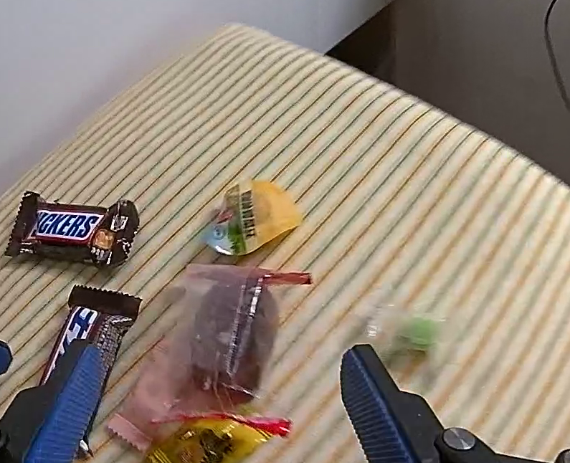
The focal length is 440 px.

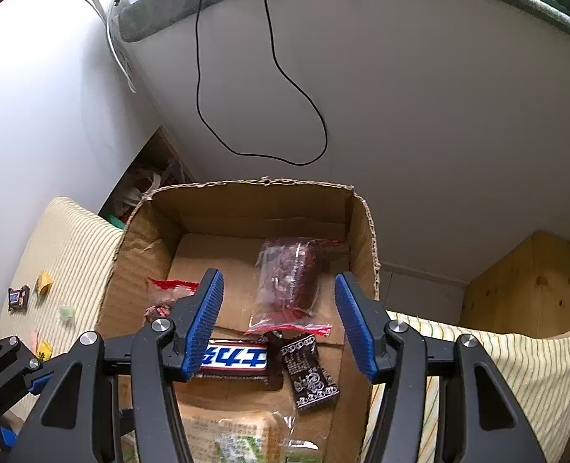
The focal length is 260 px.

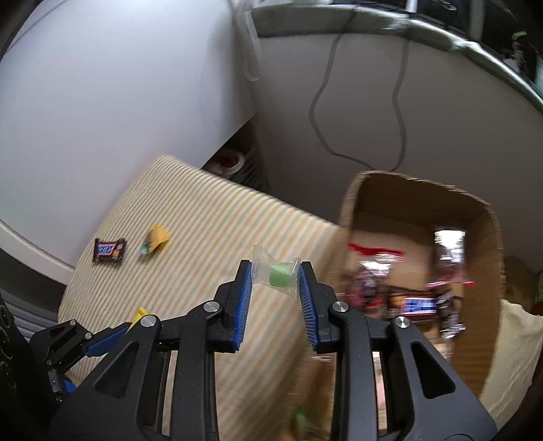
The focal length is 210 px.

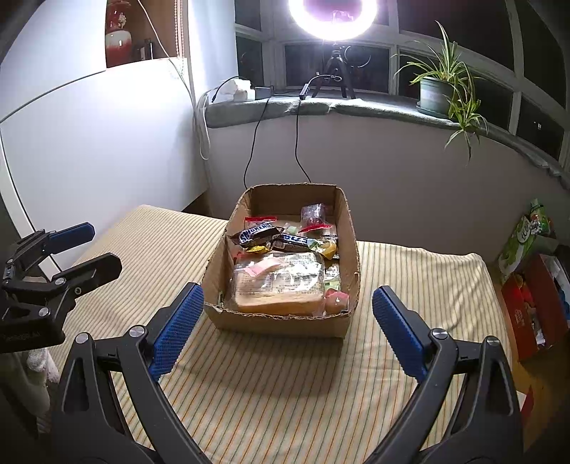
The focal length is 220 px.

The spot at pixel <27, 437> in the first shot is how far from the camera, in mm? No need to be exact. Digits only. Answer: 66
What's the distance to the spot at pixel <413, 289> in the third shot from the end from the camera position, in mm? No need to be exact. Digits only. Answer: 762
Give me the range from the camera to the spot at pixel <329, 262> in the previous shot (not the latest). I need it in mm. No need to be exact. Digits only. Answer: 207
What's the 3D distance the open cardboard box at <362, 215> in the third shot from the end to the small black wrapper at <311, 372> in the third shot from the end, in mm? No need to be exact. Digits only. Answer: 107
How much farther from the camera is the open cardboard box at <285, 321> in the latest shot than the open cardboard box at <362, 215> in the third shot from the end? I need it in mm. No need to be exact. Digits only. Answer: 53
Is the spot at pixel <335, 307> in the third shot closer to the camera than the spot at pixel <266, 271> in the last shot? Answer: yes
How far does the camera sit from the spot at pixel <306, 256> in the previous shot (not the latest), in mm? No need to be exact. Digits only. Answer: 215
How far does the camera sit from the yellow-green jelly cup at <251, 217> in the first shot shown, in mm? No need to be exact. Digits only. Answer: 200
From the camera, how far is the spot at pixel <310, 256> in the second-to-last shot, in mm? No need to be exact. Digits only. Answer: 214
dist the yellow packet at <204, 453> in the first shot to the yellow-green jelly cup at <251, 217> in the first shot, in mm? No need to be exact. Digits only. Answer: 104
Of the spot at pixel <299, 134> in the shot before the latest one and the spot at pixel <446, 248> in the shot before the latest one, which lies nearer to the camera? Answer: spot at pixel <446, 248> in the shot before the latest one
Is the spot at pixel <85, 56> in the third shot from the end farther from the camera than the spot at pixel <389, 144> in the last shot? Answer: no
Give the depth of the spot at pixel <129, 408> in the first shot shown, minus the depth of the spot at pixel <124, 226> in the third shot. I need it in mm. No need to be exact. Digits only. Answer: -108
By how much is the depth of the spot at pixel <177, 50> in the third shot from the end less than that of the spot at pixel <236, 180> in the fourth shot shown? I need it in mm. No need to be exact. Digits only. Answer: 418
